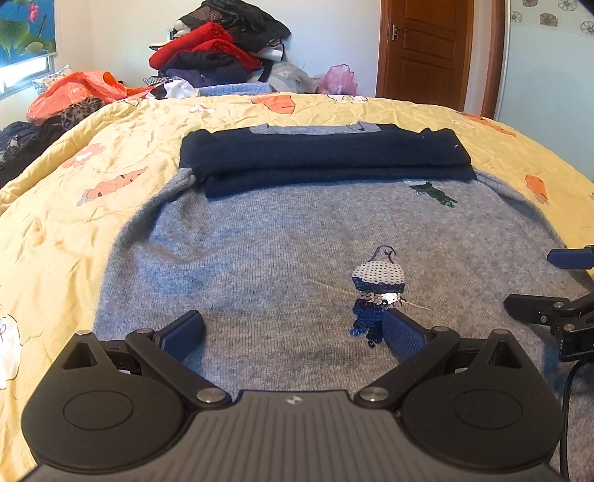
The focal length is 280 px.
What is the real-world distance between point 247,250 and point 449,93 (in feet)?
8.943

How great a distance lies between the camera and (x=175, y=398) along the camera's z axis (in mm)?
55

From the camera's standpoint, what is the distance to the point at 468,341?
85 mm

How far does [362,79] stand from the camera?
2006mm

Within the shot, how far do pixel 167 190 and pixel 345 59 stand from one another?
7.649ft

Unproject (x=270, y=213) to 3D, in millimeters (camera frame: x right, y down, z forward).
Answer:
(-18, -27, 220)

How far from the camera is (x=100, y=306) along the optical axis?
5.40 inches

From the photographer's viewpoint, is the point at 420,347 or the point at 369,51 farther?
the point at 369,51

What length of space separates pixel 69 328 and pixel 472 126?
0.786 meters

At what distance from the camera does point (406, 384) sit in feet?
0.202

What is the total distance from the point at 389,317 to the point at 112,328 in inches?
6.05

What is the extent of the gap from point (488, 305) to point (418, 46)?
2.542 meters

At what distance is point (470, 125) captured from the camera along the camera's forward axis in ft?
1.757

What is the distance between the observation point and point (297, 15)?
165.4cm

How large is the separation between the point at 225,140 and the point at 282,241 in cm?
23.0

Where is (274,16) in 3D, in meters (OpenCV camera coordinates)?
(-0.147, -1.862, 1.665)

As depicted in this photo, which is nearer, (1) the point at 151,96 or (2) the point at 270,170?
(2) the point at 270,170

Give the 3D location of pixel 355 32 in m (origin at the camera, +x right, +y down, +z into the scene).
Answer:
(0.512, -1.769, 1.737)

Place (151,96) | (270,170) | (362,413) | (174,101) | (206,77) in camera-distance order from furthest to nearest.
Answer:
1. (206,77)
2. (151,96)
3. (174,101)
4. (270,170)
5. (362,413)

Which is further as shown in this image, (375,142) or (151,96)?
(151,96)

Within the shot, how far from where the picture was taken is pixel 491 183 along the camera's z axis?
0.879 feet

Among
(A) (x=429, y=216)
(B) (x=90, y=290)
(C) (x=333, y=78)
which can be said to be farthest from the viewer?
(C) (x=333, y=78)

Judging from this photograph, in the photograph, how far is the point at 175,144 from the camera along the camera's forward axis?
36.6 centimetres
